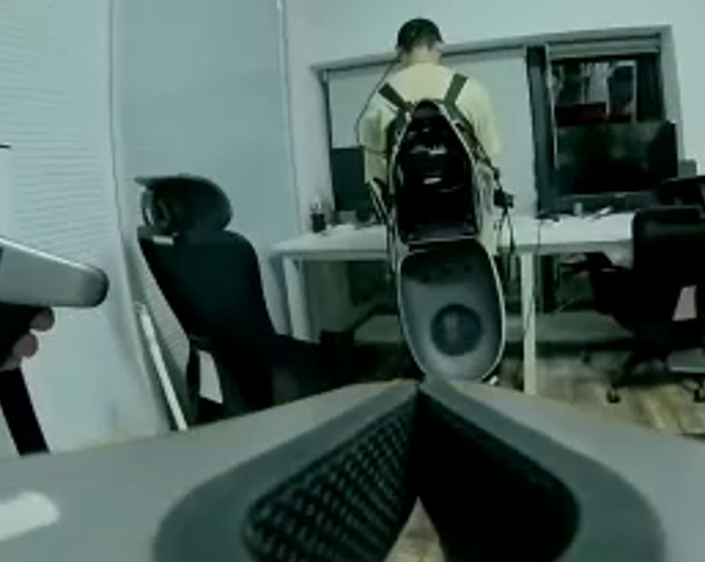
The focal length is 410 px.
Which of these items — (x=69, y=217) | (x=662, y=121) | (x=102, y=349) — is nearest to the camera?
(x=69, y=217)

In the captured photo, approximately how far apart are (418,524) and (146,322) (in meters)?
1.011

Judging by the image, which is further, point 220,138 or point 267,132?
point 267,132

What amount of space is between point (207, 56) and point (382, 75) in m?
1.187

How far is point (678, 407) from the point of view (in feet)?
4.875

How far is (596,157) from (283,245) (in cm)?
166.6

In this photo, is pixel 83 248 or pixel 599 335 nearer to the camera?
pixel 83 248

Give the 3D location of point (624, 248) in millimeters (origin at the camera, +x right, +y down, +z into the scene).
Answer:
(1094, -93, 1480)

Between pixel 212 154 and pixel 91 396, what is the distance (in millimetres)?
1042

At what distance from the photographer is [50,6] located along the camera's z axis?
955 millimetres

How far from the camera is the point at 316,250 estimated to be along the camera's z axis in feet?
6.671

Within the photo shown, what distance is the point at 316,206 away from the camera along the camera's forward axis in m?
2.374

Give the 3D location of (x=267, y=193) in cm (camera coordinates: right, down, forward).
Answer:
(-44.7, -44.2, 213.3)

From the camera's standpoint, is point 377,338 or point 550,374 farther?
point 377,338

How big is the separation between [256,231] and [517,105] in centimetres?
164.4

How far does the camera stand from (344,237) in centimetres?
222.7

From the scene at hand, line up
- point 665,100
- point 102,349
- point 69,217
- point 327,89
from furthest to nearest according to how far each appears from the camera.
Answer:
1. point 327,89
2. point 665,100
3. point 102,349
4. point 69,217

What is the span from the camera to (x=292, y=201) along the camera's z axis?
235.3 cm

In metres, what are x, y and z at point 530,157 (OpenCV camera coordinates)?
(1.057, -0.709, 2.244)

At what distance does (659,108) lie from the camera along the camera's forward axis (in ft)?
6.252

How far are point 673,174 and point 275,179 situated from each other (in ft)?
6.802

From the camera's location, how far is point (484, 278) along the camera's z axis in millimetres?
1312

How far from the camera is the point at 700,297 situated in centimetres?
134.3
